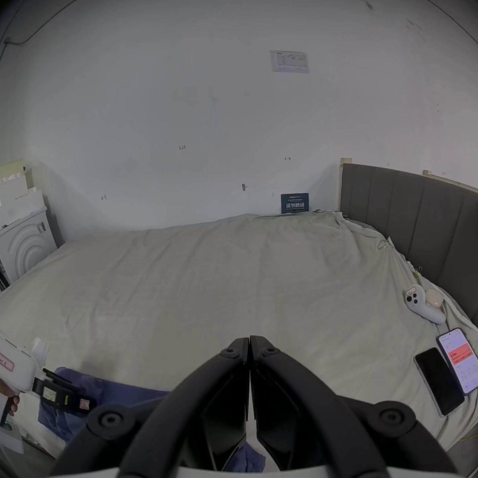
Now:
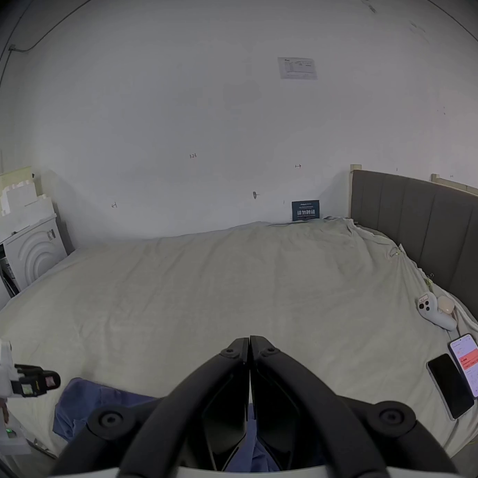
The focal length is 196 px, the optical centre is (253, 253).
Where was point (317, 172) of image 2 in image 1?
[307, 165]
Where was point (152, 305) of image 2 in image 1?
[137, 295]
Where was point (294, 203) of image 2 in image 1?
[283, 196]
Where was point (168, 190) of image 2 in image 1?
[157, 182]
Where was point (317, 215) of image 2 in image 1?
[306, 208]
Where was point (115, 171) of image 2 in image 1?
[104, 162]
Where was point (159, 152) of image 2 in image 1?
[149, 144]
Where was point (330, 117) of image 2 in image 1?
[322, 110]
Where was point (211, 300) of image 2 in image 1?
[195, 290]
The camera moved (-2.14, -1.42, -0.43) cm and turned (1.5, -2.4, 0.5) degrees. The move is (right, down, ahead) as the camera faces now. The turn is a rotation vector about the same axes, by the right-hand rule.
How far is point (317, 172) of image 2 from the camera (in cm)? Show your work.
Match in image 1: (307, 165)
Lens distortion: too large to triangulate
Estimated depth ~ 109.3 cm
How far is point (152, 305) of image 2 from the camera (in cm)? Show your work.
Match in image 1: (137, 295)
Lens distortion: too large to triangulate
Estimated depth ~ 53.9 cm
